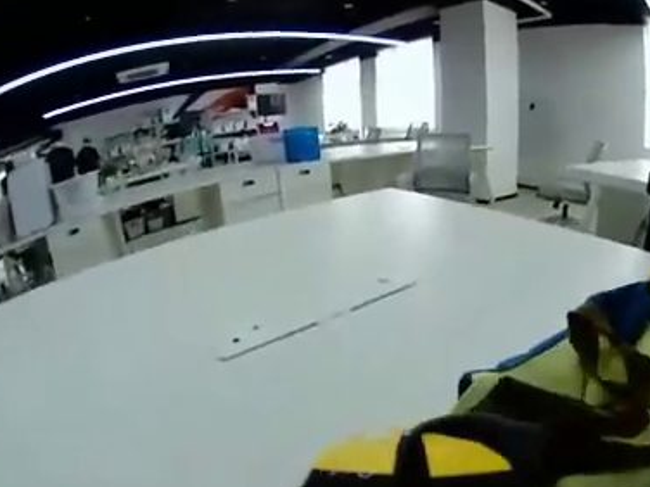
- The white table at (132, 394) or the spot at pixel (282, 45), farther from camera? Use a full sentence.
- Comparing the white table at (132, 394) with the spot at pixel (282, 45), the object at greater depth is the spot at pixel (282, 45).
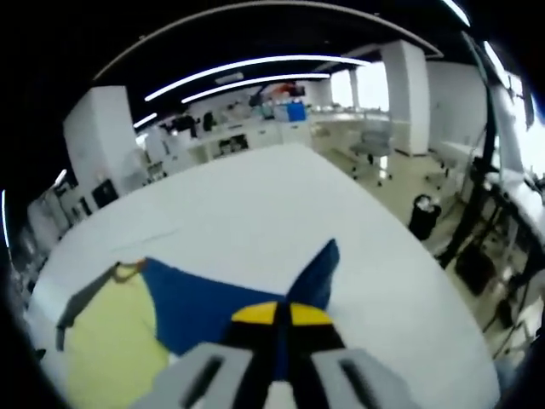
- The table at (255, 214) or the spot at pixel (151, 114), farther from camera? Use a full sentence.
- Comparing the table at (255, 214) with the spot at pixel (151, 114), the object at greater depth is the spot at pixel (151, 114).
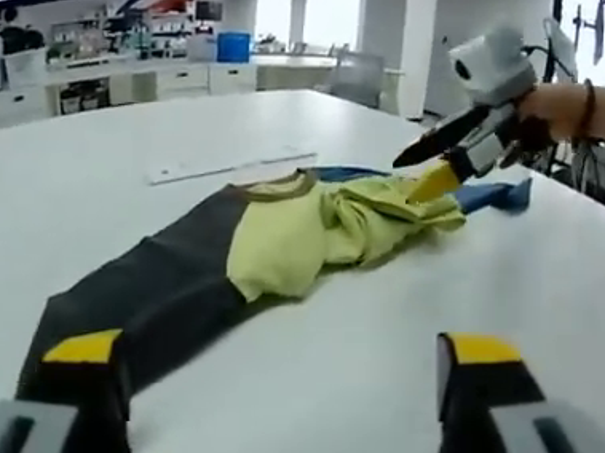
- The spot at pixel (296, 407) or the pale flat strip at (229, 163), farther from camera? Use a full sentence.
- Comparing the spot at pixel (296, 407) with the pale flat strip at (229, 163), the object at greater depth is the pale flat strip at (229, 163).
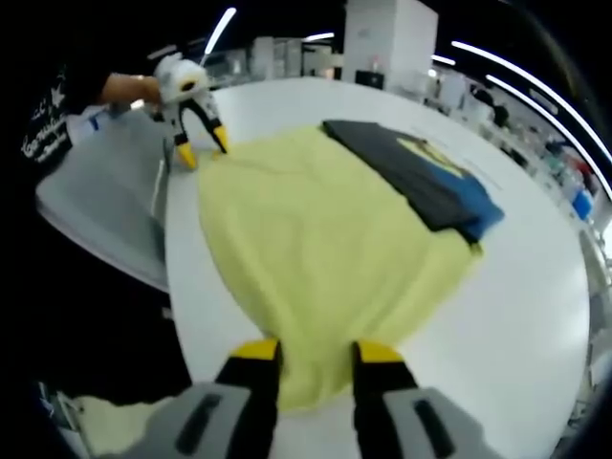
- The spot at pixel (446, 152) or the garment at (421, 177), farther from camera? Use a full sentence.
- Comparing the spot at pixel (446, 152) with the garment at (421, 177), the object at greater depth is the spot at pixel (446, 152).
